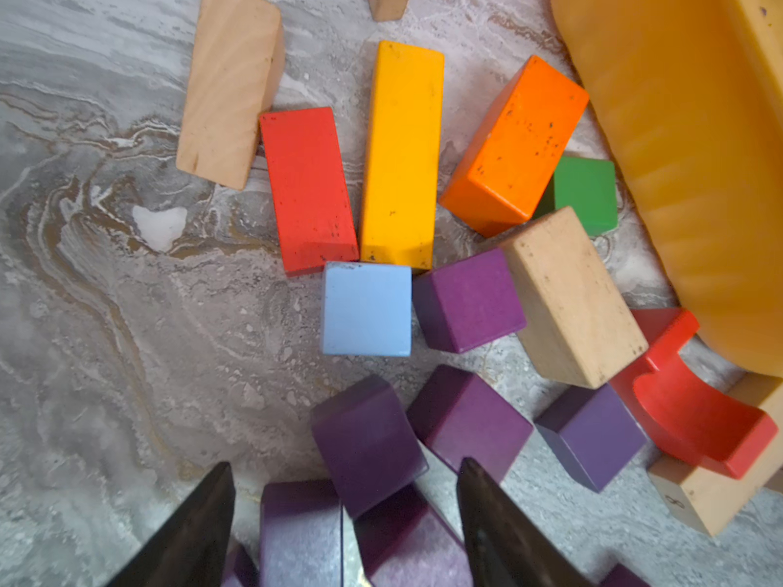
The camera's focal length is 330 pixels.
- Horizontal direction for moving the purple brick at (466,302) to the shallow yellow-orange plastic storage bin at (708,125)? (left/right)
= right
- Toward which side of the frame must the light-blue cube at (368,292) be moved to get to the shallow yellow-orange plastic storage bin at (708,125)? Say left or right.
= right
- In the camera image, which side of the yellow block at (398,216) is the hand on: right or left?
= left
